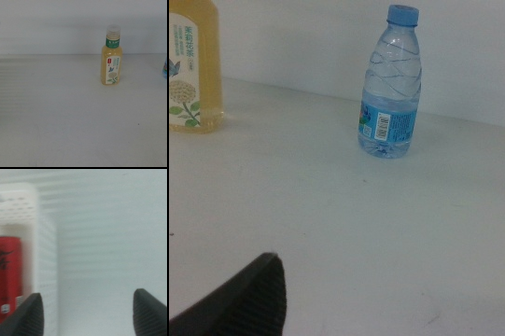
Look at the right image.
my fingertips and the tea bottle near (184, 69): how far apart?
The fingertips are 15.8 inches from the tea bottle near (184, 69).
